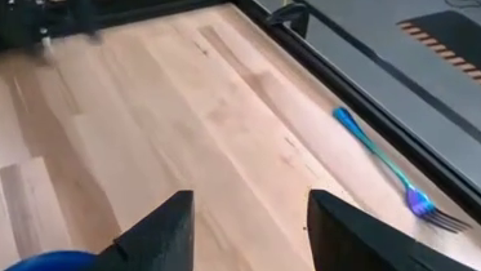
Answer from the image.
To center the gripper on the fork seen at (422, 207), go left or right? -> right
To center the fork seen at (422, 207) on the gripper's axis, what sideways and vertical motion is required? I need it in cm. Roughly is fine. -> right 20 centimeters, then down 16 centimeters
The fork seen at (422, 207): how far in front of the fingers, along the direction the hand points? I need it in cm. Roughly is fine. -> 28 centimeters
